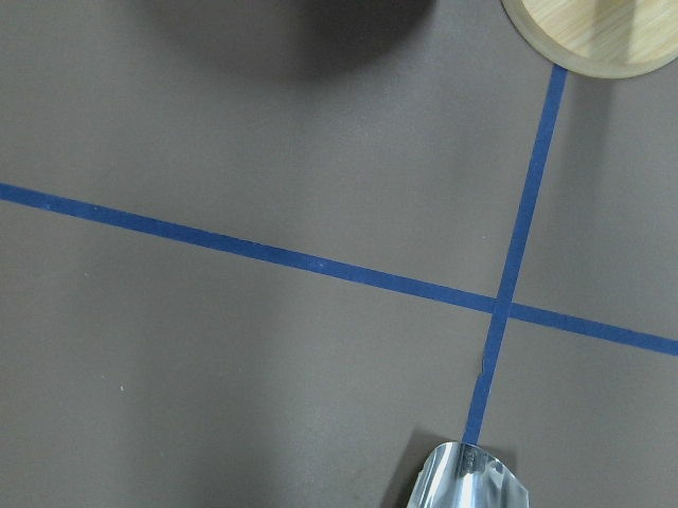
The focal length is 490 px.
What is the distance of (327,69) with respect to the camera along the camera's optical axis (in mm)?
304

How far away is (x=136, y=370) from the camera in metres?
0.299

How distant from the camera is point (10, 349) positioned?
0.295 metres

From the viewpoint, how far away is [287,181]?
30.3cm

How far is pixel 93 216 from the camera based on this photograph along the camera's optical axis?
29.7 cm

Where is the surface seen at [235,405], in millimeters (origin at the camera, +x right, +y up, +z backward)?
(-65, -95, -303)

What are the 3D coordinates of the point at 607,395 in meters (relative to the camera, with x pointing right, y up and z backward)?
(0.173, -0.093, -0.316)

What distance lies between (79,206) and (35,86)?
0.254 ft

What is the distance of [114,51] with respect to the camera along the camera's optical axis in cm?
29.6

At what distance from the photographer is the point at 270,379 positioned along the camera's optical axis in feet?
0.998

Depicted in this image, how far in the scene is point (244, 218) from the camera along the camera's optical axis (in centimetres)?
30.2

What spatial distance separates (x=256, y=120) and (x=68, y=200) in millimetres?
124

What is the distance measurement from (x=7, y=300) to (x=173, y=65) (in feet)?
0.570

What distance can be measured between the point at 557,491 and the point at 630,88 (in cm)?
26.5

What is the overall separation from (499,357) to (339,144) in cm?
16.9

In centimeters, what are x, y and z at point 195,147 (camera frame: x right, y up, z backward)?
(-8.9, 6.4, -30.0)

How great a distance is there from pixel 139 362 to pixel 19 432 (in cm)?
8.3

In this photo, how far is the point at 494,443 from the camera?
313 millimetres
